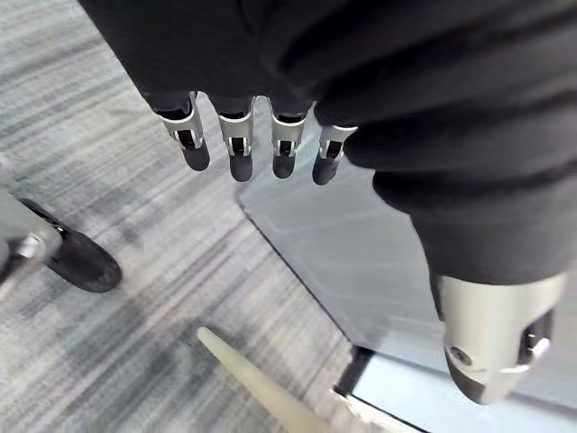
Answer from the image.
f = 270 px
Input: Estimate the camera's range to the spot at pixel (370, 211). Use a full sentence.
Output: The distance from the camera to the spot at pixel (370, 211) is 37.3 cm.
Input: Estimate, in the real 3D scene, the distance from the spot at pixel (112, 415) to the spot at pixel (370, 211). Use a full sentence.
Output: The distance of the spot at pixel (112, 415) from the spot at pixel (370, 211) is about 53.0 cm.
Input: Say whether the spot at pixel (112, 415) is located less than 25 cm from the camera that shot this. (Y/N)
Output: N.
